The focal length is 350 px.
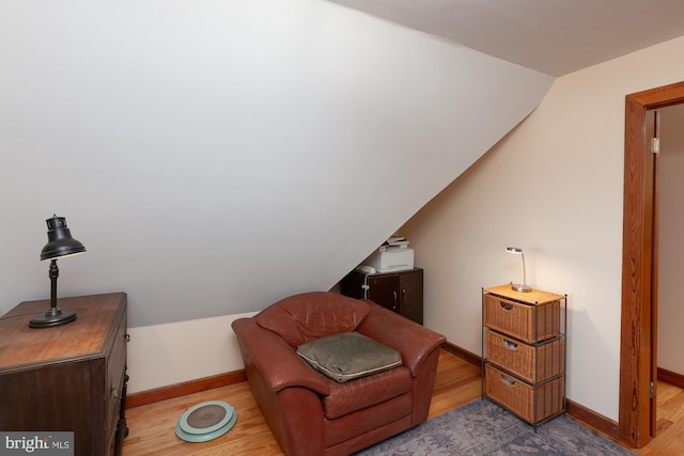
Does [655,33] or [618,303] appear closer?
[655,33]

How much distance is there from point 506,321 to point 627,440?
91 centimetres

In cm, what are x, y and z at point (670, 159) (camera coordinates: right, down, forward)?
(255, -53, 270)

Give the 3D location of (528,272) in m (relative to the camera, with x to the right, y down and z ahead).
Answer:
(1.41, 0.34, 2.62)

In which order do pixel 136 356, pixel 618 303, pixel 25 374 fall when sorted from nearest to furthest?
pixel 25 374 < pixel 618 303 < pixel 136 356

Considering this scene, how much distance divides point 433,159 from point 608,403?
6.23ft

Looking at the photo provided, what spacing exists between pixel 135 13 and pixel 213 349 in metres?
2.37

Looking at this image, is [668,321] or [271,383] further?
[668,321]

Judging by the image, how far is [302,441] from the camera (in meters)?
1.82

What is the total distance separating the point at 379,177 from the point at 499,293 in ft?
3.87

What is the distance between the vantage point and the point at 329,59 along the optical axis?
160 cm

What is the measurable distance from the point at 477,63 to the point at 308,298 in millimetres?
1976

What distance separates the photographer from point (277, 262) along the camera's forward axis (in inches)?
103

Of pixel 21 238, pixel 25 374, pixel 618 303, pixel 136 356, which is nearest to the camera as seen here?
pixel 25 374

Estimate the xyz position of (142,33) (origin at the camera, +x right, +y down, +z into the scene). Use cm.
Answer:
(-74, -72, 129)

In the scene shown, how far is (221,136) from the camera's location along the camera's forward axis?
1683 mm

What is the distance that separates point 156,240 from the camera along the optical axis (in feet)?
6.65

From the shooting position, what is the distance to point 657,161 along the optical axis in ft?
6.67

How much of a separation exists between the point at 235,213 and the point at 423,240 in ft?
7.41

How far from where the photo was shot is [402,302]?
11.1 feet

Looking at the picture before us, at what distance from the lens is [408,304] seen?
346cm

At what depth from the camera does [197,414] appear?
240cm

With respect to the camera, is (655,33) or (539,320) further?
(539,320)
